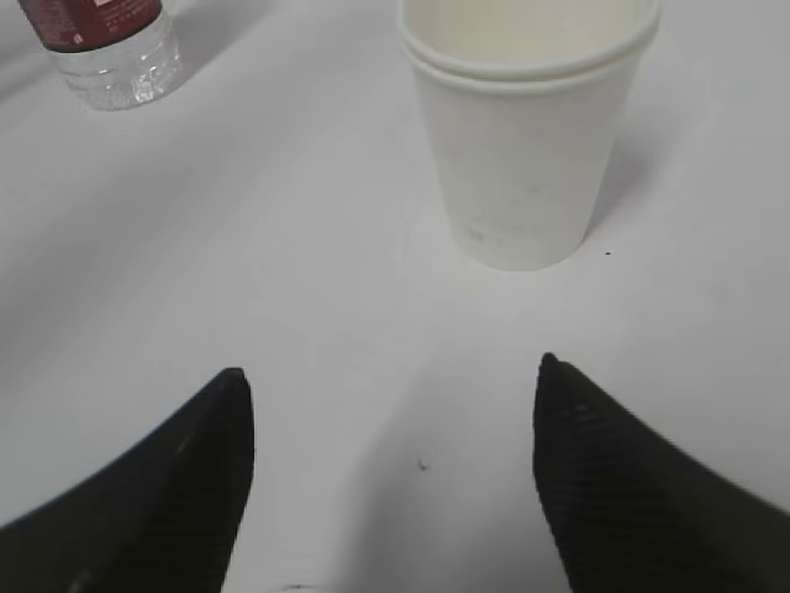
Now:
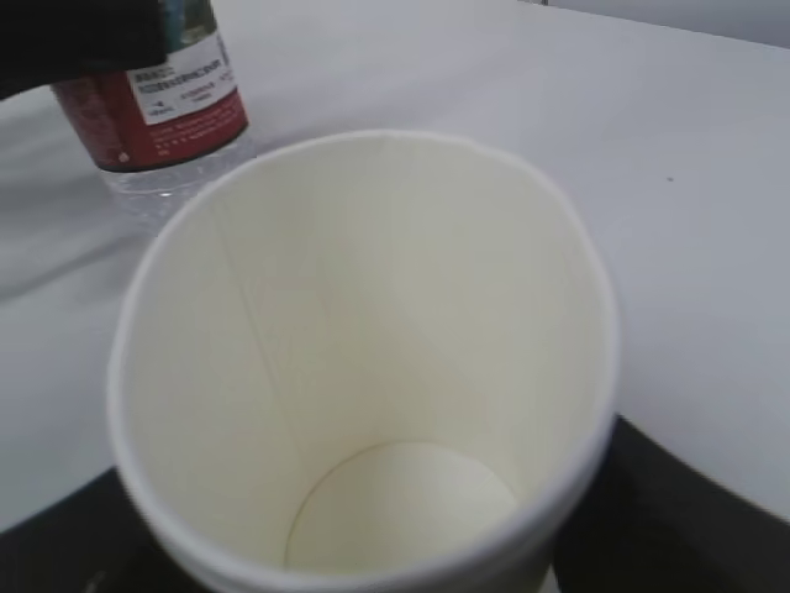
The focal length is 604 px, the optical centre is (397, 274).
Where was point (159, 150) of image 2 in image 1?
[110, 27]
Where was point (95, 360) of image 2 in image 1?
[122, 187]
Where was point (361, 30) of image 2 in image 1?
out of view
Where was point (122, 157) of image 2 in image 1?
[77, 38]
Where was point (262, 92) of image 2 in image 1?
out of view
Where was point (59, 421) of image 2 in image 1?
[122, 224]
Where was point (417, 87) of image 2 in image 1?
out of view
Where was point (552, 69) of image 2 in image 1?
out of view
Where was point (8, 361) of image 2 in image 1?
[44, 205]
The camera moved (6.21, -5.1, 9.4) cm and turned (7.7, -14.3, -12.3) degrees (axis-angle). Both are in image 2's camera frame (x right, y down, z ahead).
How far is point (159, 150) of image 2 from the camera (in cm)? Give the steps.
Same point in image 1: (110, 27)
Lens distortion: small
Without the rotation = (110, 27) rotated by (-7.7, 14.3, 12.3) degrees = (329, 97)
Shift in x = 329 - 159 = 170 px
Pixels from centre = 329 - 397 = -68 px
Depth = (focal length · move right - pixels from centre · move ahead) / shift = (604 · 6.21 - (-68) · 9.4) / 170 = (3750.84 - (-639.2)) / 170 = 4390.04 / 170 = 25.8 cm
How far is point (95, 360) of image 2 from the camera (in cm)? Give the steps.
Same point in image 1: (122, 187)
Lens distortion: small
Without the rotation = (122, 187) rotated by (-7.7, 14.3, 12.3) degrees = (304, 236)
Shift in x = 304 - 95 = 209 px
Pixels from centre = 304 - 397 = -93 px
Depth = (focal length · move right - pixels from centre · move ahead) / shift = (604 · 6.21 - (-93) · 9.4) / 209 = (3750.84 - (-874.2)) / 209 = 4625.04 / 209 = 22.1 cm
